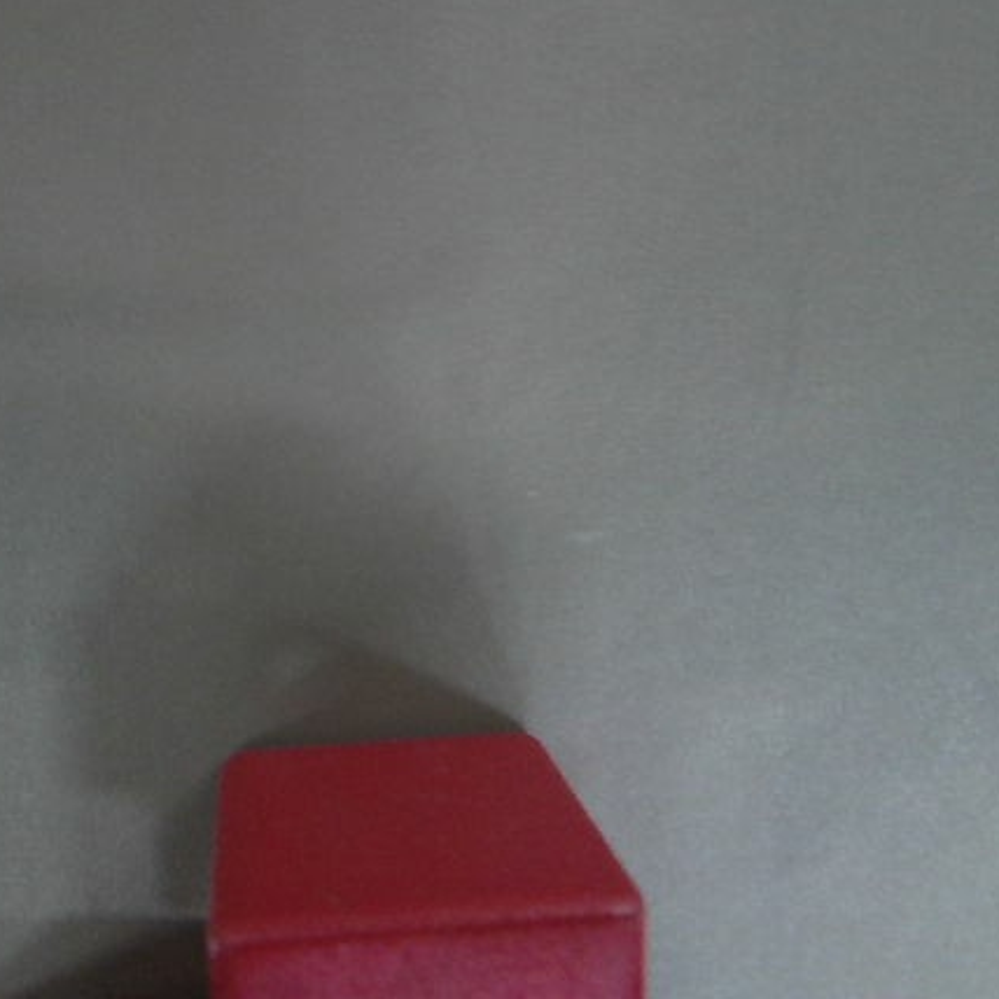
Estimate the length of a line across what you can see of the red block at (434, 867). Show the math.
Physical size ≈ 4.8 cm
Endpoints: (218, 867), (619, 867)
Size in pixels = 619 - 218 = 401 px
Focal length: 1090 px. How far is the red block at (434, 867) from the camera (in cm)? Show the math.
Depth = focal length * physical size / size in pixels = 1090 * 4.8 / 401 = 13.0 cm
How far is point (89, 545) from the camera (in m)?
0.164
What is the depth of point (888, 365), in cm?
17.0
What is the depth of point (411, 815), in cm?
14.3
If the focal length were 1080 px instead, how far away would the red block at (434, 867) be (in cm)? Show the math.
Depth = focal length * physical size / size in pixels = 1080 * 4.8 / 401 = 12.9 cm
